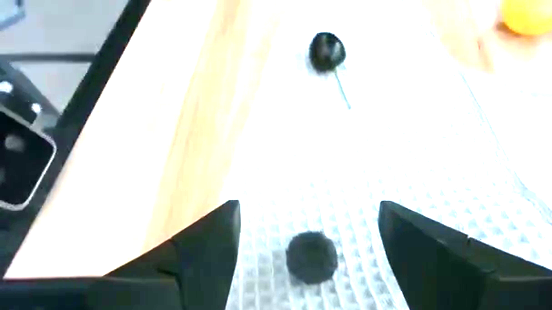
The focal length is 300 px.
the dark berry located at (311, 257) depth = 0.12 m.
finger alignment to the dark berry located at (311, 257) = 0.00 m to the left; 0.02 m down.
